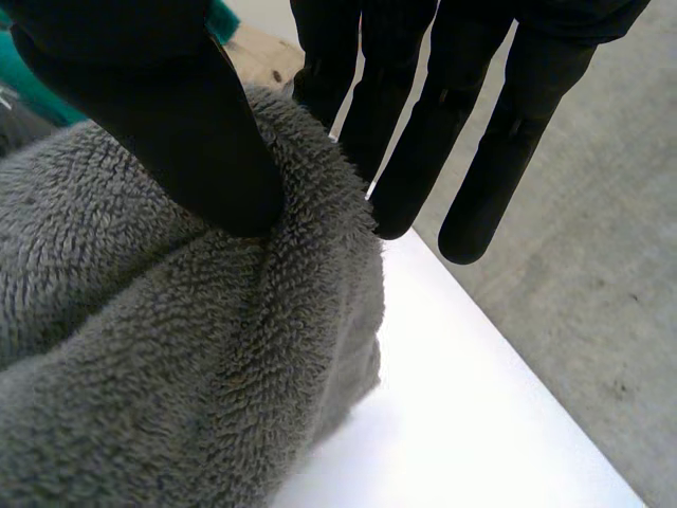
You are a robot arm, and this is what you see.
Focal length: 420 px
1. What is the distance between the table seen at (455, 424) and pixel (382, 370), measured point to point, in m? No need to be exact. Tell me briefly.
The estimated distance from pixel (382, 370) to the table seen at (455, 424) is 0.09m.
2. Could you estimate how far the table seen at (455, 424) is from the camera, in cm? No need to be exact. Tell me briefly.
The camera sees the table seen at (455, 424) at a depth of 40cm.
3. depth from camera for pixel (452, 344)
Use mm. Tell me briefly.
Pixel (452, 344) lies at roughly 518mm from the camera.
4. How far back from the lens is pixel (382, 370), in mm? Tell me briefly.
The distance from the camera to pixel (382, 370) is 399mm.
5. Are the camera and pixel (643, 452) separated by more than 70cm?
Nope
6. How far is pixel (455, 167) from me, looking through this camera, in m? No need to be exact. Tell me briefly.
Along the camera's viewing axis, pixel (455, 167) is 0.70m out.
